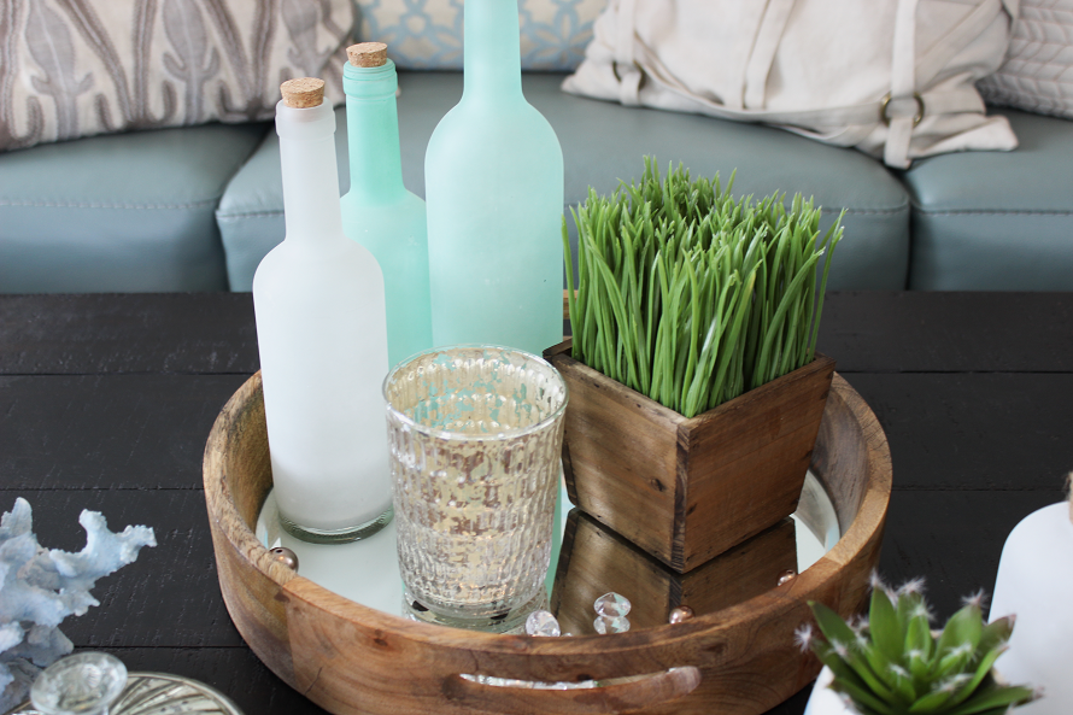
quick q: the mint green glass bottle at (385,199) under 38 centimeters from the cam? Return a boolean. False
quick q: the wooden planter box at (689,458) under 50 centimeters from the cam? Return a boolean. False
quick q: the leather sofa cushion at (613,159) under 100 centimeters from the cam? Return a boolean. False
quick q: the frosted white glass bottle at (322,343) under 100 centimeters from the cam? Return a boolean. True
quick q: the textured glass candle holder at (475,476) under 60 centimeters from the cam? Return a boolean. False
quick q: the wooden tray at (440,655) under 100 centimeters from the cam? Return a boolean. True
